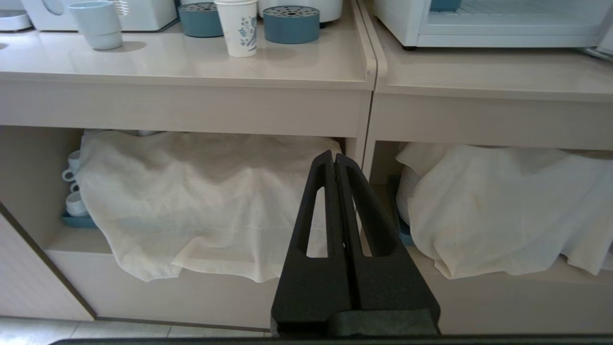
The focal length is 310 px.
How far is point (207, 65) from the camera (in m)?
0.530
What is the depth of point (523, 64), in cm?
54.7
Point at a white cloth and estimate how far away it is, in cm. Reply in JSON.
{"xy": [192, 194], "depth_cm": 78.3}
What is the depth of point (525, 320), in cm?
89.3
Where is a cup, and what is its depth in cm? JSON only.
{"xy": [96, 18], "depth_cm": 56.3}
